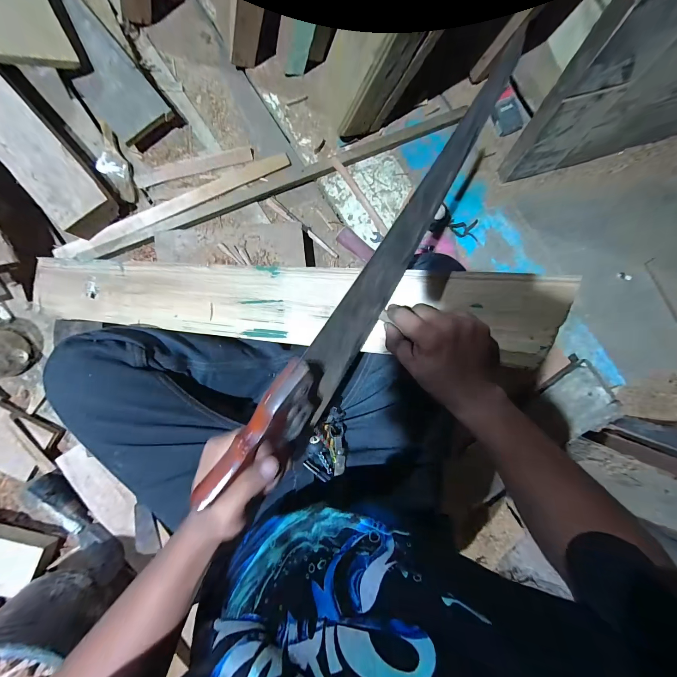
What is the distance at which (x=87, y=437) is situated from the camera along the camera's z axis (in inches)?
14.43

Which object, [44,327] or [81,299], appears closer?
[81,299]

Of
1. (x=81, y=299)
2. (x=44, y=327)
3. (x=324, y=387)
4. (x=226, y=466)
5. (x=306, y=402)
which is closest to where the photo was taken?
(x=226, y=466)

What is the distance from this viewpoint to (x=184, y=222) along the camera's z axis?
1.898ft

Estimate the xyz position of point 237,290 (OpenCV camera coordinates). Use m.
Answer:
(-0.146, -0.069, 0.411)

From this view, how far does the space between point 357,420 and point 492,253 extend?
20.01 inches

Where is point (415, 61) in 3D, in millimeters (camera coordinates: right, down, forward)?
(132, -474, 489)

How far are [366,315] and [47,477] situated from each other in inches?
26.38

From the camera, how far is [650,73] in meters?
0.461

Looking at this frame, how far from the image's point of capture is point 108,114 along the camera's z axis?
0.550 metres

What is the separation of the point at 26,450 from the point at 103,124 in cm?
64.7

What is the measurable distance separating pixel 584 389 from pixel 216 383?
0.705 meters

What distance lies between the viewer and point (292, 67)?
597 millimetres

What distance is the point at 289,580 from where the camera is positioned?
0.845 feet

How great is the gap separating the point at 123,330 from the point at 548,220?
88.4 centimetres

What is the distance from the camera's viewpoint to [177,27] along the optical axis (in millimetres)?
592

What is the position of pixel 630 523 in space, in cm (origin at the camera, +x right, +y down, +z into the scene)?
(26.7, 17.0, 26.1)

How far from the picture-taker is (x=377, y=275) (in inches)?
11.32

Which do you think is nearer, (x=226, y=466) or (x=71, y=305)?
(x=226, y=466)

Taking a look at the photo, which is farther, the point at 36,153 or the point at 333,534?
the point at 36,153

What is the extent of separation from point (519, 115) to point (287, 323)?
71.5cm

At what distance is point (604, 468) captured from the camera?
0.515m

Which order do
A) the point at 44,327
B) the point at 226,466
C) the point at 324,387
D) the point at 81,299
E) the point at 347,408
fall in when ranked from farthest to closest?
the point at 44,327
the point at 81,299
the point at 347,408
the point at 324,387
the point at 226,466
